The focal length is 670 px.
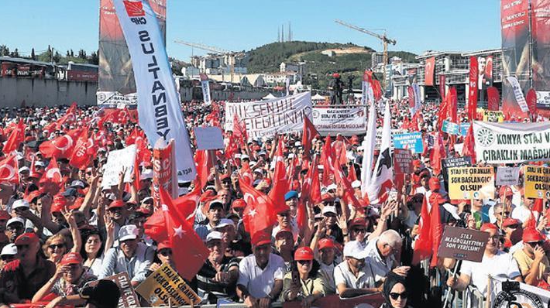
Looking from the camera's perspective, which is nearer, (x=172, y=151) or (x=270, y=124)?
(x=172, y=151)

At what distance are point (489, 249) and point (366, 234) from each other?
4.88ft

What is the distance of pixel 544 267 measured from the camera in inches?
241

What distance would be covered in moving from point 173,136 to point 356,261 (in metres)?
2.33

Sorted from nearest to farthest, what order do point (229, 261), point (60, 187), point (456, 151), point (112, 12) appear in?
point (229, 261) → point (60, 187) → point (456, 151) → point (112, 12)

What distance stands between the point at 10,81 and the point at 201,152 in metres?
38.2

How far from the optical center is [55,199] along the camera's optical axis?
25.1ft

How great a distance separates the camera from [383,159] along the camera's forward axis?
9491 mm

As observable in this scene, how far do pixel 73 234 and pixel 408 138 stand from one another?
8483 millimetres

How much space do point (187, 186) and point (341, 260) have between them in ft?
11.9

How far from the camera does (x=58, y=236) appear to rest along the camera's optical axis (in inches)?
230

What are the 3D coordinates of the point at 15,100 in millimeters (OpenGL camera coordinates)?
(-18027, 3681, -46158)

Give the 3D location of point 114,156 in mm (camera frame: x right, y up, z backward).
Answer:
(-2095, -35, -8673)

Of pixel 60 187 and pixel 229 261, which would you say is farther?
pixel 60 187

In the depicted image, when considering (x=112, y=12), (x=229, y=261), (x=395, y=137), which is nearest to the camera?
(x=229, y=261)

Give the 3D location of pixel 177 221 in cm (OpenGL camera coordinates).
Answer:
(-82, -57, -558)

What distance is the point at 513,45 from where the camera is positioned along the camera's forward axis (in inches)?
1254

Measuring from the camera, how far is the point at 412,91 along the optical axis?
26491 millimetres

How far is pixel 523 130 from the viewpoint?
31.7 feet

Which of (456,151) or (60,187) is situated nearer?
(60,187)

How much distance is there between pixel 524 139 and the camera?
31.6ft

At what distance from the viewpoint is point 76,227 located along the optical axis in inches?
246

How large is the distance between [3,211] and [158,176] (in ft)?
5.83
